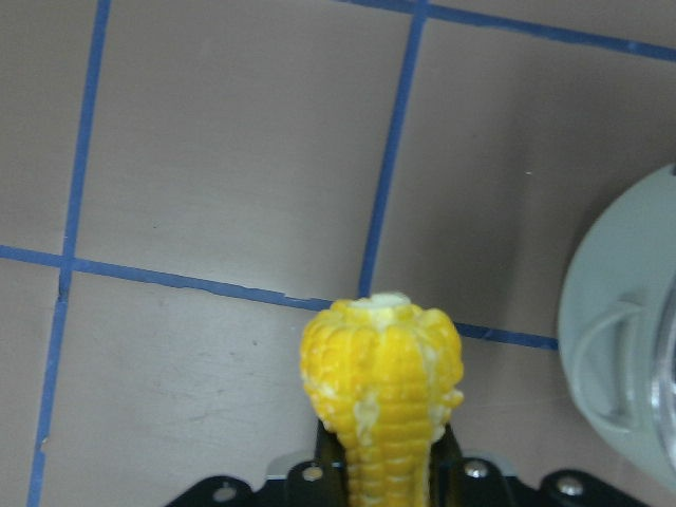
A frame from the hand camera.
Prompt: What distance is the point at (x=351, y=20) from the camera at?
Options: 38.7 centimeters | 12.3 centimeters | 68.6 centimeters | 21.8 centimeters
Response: 38.7 centimeters

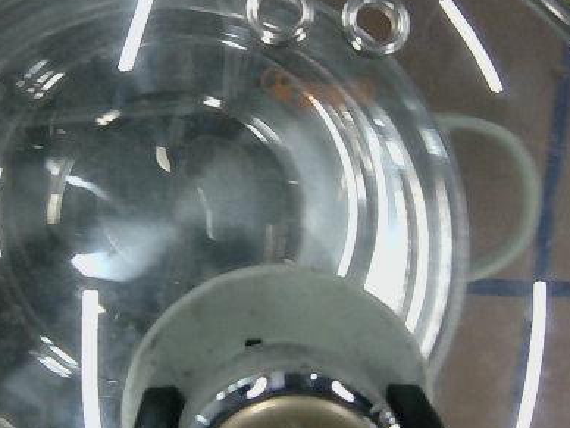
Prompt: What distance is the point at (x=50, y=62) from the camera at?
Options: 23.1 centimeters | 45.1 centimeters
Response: 23.1 centimeters

